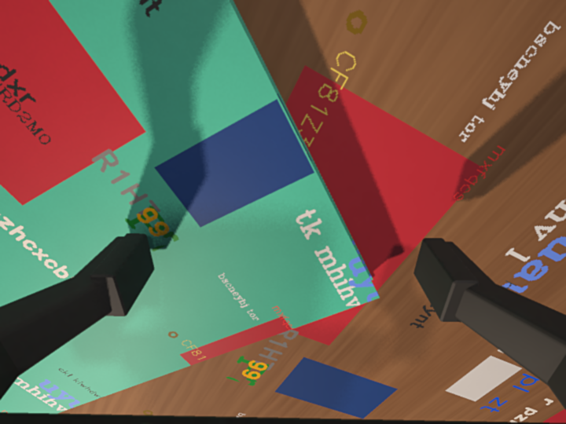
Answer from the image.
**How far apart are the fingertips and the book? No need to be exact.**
4 centimetres.

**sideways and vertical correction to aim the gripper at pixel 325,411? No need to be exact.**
About 2 centimetres to the right and 12 centimetres down.

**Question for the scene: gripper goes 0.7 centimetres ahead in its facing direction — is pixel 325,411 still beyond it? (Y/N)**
Y

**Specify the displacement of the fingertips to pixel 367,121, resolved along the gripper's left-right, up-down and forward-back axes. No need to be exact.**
I'd say 3 centimetres to the right, 4 centimetres up and 2 centimetres forward.

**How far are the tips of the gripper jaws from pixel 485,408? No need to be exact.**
About 16 centimetres.

